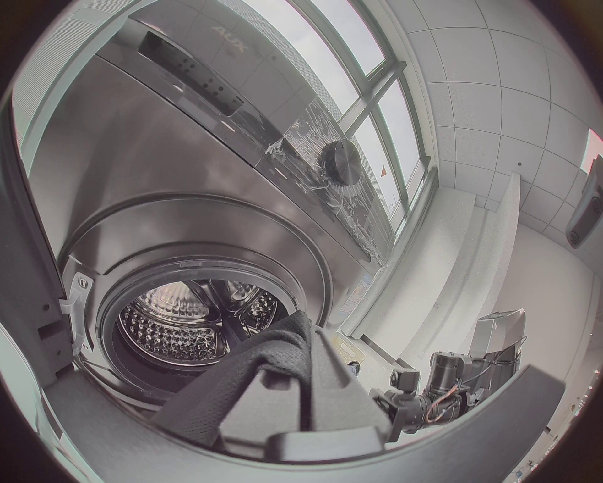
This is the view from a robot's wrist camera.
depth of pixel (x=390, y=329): 185.5 cm
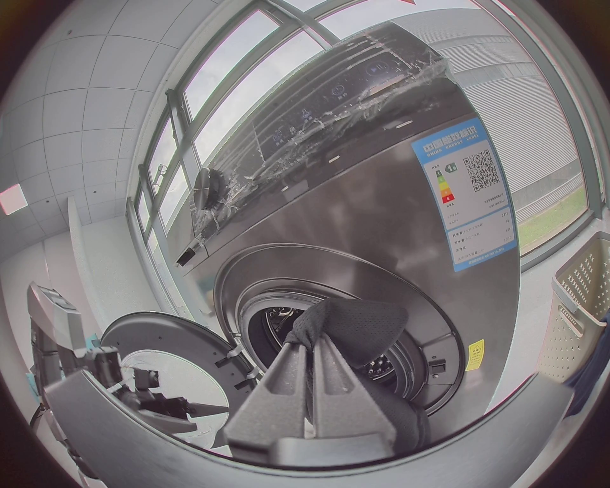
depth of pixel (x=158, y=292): 243.0 cm
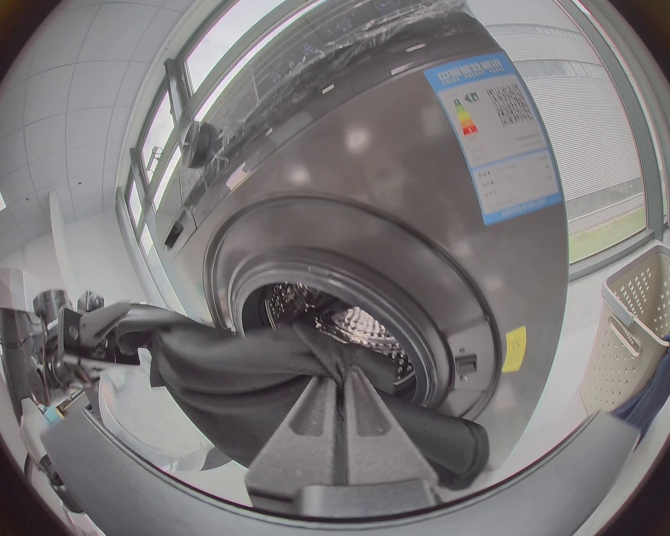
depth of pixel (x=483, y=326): 13.1 cm
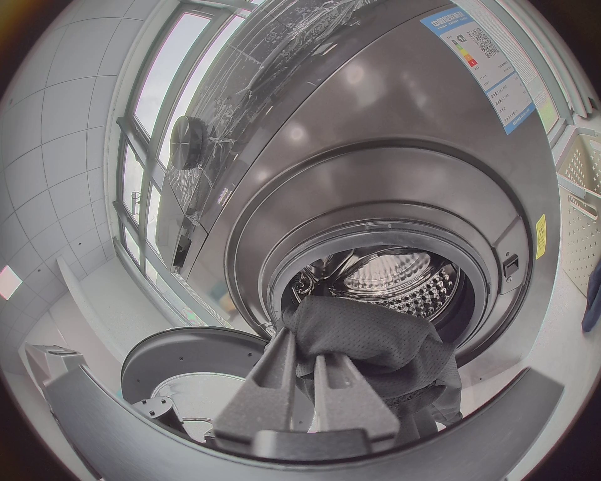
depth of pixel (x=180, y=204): 18.6 cm
